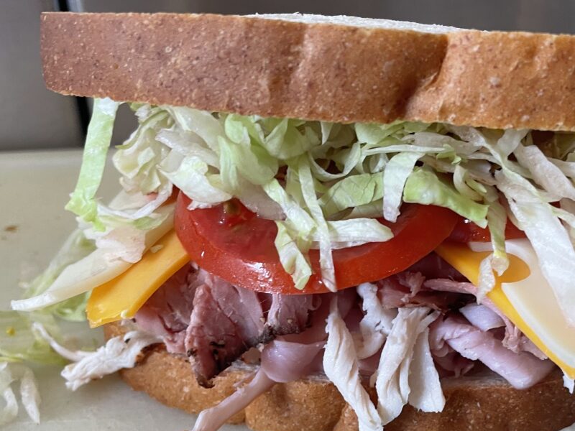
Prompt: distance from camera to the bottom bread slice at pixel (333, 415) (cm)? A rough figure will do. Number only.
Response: 22

